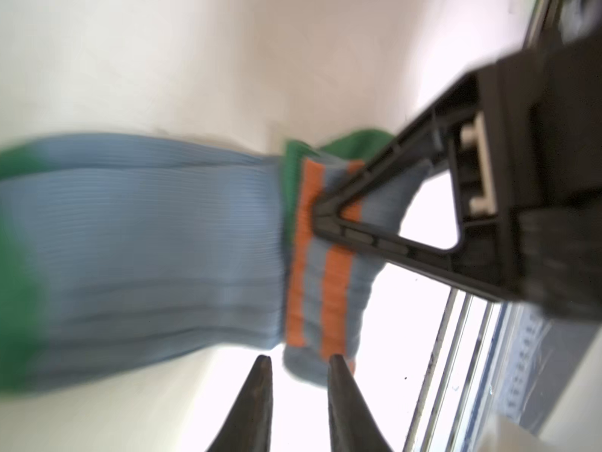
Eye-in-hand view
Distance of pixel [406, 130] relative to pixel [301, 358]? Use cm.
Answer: 10.5 cm
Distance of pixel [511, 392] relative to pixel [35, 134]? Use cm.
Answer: 37.4 cm
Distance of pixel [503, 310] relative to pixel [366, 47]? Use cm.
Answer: 23.2 cm
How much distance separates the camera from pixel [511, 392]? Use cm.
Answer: 23.3 cm
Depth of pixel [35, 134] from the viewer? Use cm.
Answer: 9.9 cm
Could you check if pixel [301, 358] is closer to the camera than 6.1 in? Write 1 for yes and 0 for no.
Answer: 1
